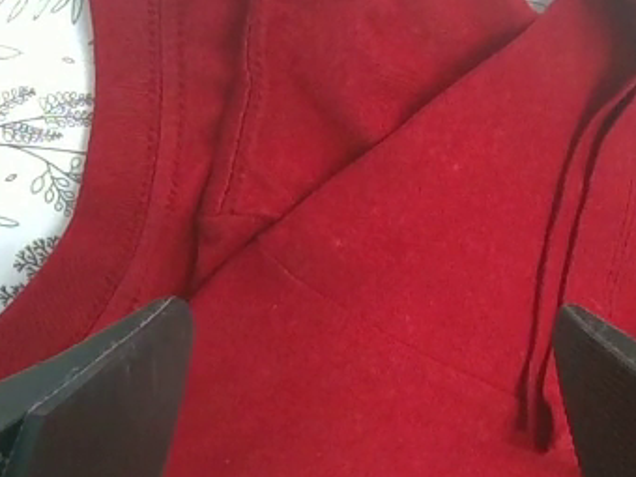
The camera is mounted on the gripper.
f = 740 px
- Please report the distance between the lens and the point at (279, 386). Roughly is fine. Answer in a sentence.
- It's roughly 0.22 m from the lens.
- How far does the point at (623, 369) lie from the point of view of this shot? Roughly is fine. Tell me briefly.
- Roughly 0.11 m.
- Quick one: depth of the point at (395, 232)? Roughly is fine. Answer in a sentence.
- It's about 0.22 m away.
